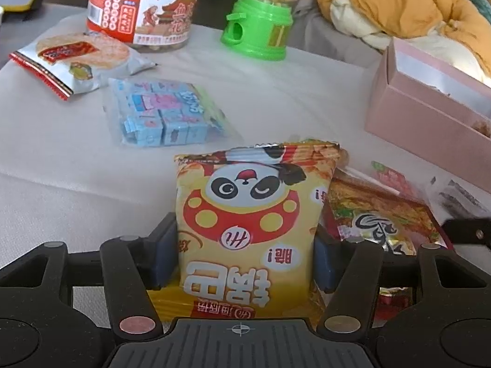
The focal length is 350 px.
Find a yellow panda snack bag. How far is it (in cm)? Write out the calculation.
Position in the image: (248, 219)
Opposite edges: (176, 221), (313, 241)
Size in the image = sqrt((313 - 176)^2 + (241 - 221)^2) = 138 px
Real size: about 4.6 cm
Distance = focal length * real size / size in the image = 350 * 4.6 / 138 = 11.7 cm
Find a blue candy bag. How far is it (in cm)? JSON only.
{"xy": [164, 112], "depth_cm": 21.9}
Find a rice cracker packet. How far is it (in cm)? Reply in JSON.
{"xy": [76, 61], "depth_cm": 23.5}
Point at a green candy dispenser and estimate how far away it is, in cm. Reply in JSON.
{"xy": [266, 1], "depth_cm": 37.7}
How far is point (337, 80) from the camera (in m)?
0.406
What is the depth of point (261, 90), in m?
0.320
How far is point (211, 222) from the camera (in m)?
0.112
